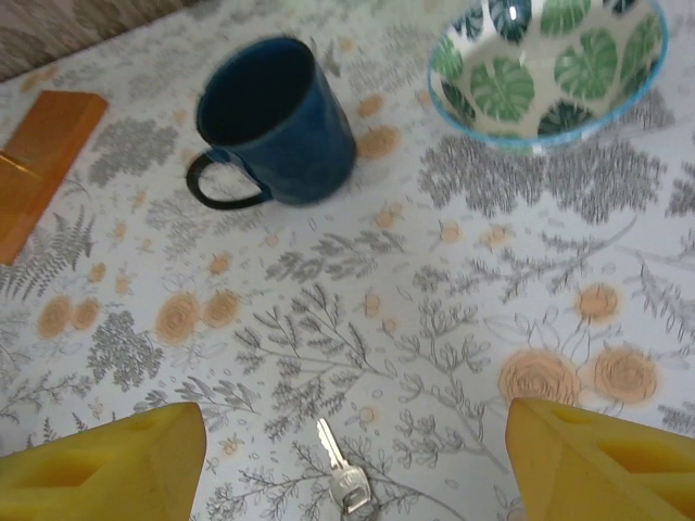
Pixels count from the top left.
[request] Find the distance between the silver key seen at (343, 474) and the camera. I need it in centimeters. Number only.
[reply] 24.1
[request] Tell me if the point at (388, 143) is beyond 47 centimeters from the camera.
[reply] no
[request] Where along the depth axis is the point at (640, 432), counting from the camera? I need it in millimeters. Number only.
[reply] 72
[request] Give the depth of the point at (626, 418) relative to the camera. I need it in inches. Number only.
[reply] 8.0
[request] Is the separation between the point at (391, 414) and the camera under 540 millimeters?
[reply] yes
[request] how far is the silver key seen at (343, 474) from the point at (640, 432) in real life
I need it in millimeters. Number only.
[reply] 200
